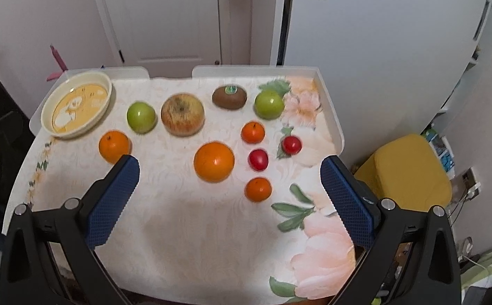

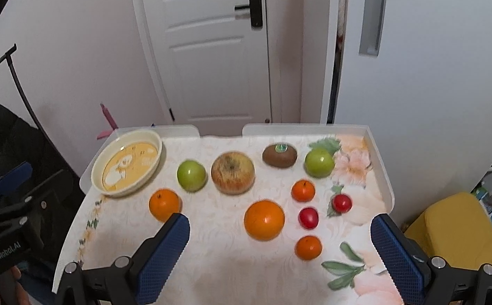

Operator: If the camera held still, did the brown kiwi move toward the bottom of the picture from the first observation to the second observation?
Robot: yes
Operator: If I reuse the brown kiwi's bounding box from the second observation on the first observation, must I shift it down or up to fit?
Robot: up
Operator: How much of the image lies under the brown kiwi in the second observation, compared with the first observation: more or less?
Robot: less
